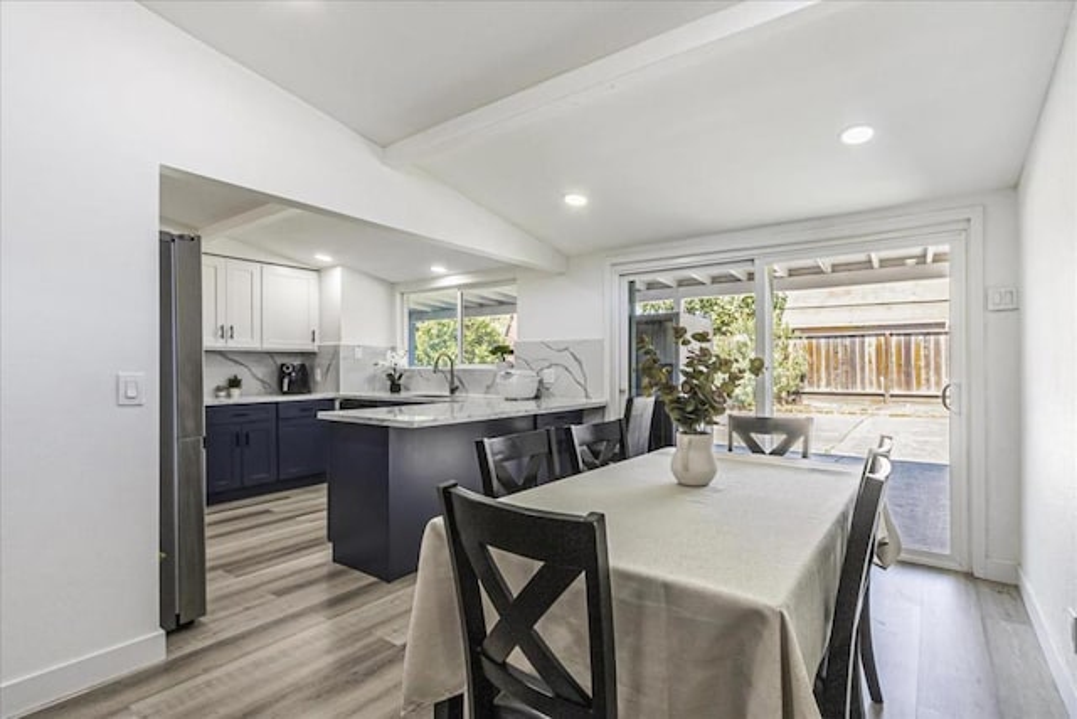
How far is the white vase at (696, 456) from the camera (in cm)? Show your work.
Edge pixels: (694, 432), (694, 487)
Physical size ≈ 19.1 cm
Size in the image = 487 - 432 = 55 px
Focal length ≈ 550 px
Depth = focal length * physical size / size in the image = 550 * 19.1 / 55 = 191.0 cm
